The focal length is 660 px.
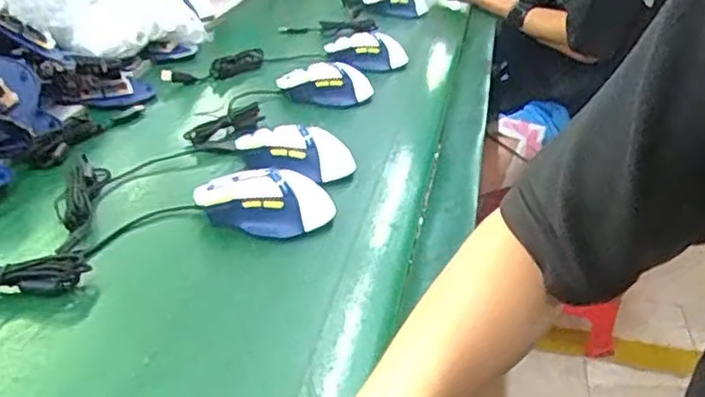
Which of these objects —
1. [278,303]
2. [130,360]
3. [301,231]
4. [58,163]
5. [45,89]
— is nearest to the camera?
[130,360]

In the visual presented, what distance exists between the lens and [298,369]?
448 mm

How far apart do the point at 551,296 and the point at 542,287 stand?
0.01 metres

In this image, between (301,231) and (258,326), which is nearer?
(258,326)

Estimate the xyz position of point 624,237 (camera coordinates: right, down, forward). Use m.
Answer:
(0.144, 0.021, 0.337)

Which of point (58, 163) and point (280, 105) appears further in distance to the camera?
point (280, 105)

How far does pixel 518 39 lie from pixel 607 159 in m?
0.95

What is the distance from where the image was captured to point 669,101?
0.29 meters

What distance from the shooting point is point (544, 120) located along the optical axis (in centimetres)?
127.7

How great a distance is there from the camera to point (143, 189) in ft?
2.08

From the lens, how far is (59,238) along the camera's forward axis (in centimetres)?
57.1

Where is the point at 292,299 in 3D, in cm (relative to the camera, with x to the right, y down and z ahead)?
(-4.6, 8.0, 51.7)

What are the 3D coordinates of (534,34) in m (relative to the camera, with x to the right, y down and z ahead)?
(0.332, -0.296, 1.208)

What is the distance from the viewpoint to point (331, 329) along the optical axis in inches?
19.00

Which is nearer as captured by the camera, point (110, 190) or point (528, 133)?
point (110, 190)

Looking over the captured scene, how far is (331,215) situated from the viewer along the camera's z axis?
0.60 m

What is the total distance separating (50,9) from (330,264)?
0.47 metres

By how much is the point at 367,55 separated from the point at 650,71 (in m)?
0.72

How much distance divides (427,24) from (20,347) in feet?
3.20

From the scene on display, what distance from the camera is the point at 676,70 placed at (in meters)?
0.28

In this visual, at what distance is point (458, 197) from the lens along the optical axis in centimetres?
66.2

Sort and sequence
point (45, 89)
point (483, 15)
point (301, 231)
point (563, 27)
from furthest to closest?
1. point (483, 15)
2. point (563, 27)
3. point (45, 89)
4. point (301, 231)

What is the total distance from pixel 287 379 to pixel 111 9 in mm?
610
